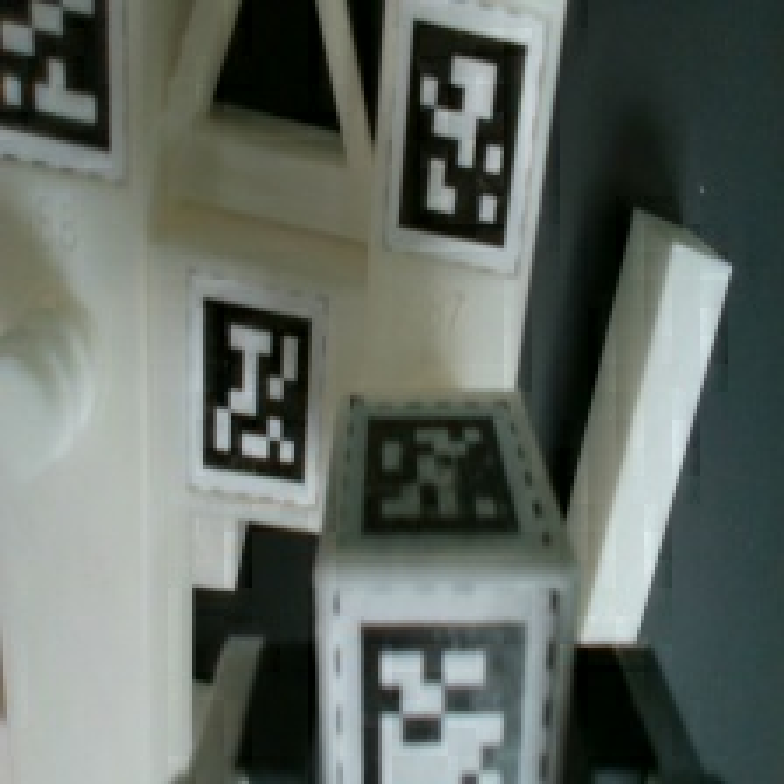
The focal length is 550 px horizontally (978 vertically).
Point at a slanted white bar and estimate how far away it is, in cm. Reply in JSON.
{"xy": [673, 288], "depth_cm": 17.9}
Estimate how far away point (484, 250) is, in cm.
10.4
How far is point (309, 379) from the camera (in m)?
0.112
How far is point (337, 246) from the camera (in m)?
0.111
